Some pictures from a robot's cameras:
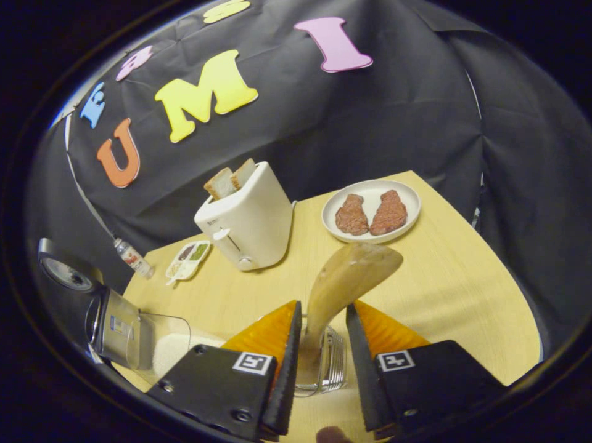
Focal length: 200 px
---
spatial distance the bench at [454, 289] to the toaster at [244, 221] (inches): 13
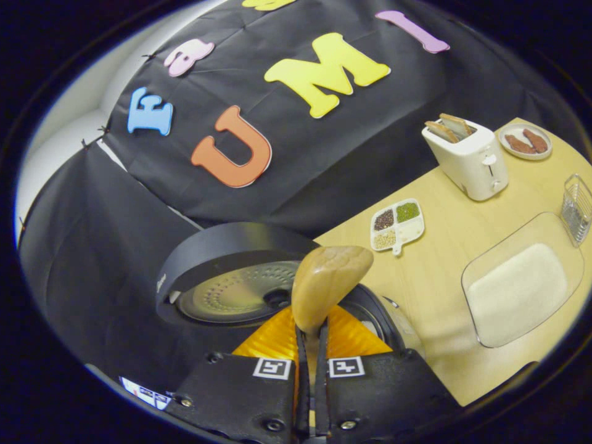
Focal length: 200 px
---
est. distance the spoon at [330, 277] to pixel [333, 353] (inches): 2
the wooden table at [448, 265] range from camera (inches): 12
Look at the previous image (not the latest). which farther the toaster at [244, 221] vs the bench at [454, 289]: toaster
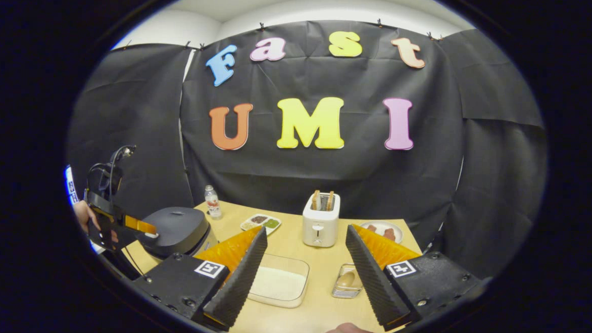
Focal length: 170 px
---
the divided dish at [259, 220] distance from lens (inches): 28
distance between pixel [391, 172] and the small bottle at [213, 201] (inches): 35
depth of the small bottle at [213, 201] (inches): 26
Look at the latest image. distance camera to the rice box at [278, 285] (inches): 13
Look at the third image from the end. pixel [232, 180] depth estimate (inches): 14
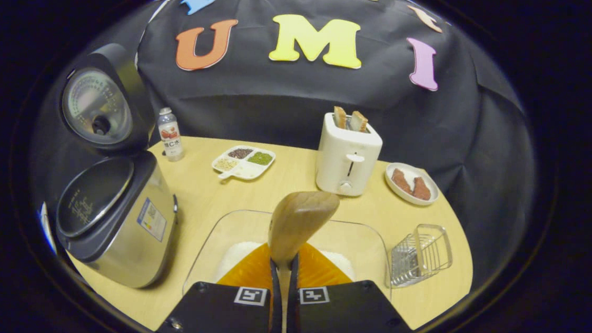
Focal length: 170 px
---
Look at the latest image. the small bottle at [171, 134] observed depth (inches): 15
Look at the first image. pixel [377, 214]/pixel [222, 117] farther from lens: pixel [222, 117]
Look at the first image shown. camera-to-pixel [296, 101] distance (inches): 19
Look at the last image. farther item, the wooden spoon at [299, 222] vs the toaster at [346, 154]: toaster
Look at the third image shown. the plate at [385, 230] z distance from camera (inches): 22
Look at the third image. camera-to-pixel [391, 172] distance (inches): 29
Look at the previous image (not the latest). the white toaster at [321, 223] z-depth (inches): 19
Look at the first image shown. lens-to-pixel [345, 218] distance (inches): 15
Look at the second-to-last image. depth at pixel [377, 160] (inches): 29
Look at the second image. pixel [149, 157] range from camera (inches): 24
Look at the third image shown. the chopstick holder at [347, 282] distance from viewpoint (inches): 11
